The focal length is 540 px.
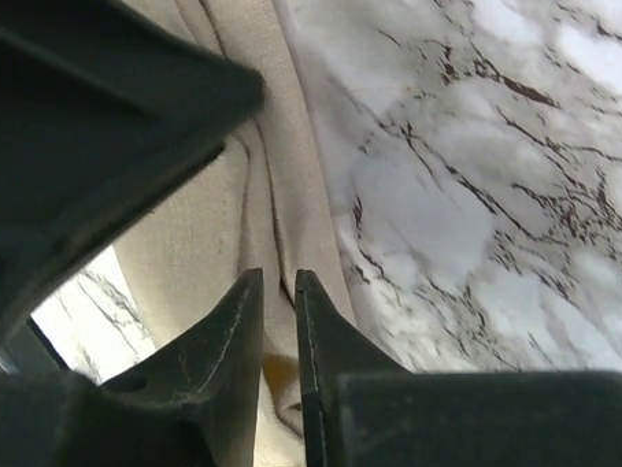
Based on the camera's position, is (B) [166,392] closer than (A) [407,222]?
Yes

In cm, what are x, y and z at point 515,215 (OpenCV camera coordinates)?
(5.1, -0.5, 13.5)

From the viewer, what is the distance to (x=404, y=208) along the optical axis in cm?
15.2

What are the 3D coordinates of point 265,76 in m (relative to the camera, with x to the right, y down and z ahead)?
(-0.013, -0.044, 0.149)

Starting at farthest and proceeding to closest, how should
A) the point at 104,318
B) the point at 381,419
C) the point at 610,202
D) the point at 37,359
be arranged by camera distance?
the point at 37,359, the point at 104,318, the point at 610,202, the point at 381,419

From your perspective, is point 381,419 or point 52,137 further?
point 52,137

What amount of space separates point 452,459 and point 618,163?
108 mm

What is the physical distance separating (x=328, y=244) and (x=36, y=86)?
3.70 inches

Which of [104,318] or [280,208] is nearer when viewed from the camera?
[280,208]

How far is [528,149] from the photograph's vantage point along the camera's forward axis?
12.7 centimetres

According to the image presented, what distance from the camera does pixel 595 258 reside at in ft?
0.422

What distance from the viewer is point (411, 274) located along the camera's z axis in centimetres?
15.9

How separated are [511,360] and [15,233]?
0.130m

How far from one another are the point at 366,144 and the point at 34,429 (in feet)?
0.417

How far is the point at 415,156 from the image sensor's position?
0.143 metres

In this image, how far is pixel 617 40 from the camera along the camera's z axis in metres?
0.108

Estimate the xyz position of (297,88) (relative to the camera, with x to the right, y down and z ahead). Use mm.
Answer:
(-4, -42, 152)

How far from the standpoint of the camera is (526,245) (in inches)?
5.38

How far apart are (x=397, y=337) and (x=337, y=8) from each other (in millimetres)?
100

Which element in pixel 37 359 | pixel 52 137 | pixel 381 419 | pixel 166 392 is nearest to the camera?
pixel 381 419

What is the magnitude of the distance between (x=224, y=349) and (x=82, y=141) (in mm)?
49

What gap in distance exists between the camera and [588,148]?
119 millimetres

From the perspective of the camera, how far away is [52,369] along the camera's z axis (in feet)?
1.119
